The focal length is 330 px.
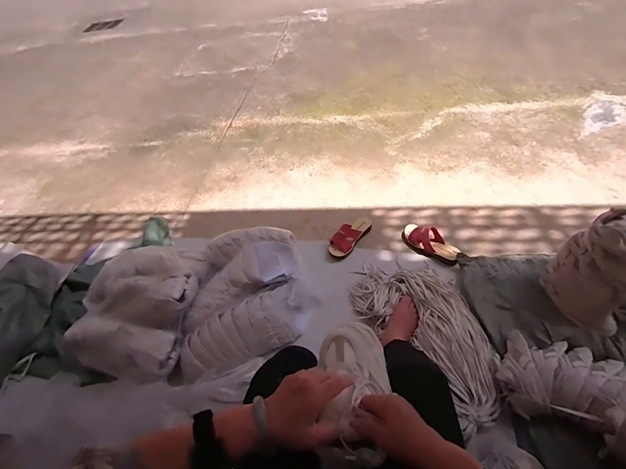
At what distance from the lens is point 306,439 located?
15.96 inches

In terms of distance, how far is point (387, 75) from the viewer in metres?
2.301

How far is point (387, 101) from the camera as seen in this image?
2111 mm

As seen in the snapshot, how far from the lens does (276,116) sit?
2.115 metres

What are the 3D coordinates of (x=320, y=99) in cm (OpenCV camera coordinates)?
(4.6, -89.0, 217.8)

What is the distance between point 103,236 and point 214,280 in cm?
74.0

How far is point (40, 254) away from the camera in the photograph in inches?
57.88

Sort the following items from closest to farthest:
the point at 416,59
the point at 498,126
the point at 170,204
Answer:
the point at 170,204, the point at 498,126, the point at 416,59

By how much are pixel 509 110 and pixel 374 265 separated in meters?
1.398

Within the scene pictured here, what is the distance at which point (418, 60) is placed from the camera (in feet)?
8.100

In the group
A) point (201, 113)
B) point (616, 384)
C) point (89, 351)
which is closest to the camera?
point (616, 384)

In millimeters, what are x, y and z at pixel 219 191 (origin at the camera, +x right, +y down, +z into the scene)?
(-458, -211, 1629)

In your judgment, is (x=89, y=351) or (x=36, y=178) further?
(x=36, y=178)

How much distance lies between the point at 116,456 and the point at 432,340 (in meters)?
0.798

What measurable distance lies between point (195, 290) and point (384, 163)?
3.580ft

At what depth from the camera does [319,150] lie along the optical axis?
1777mm

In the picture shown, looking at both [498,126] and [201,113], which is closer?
[498,126]

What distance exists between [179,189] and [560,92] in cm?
226.0

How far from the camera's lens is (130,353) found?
3.014 ft

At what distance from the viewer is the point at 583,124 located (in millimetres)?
1710

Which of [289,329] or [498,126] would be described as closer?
[289,329]

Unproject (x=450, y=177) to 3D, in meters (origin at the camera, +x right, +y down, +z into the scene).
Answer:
(0.636, -0.266, 1.536)

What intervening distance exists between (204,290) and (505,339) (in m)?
0.912
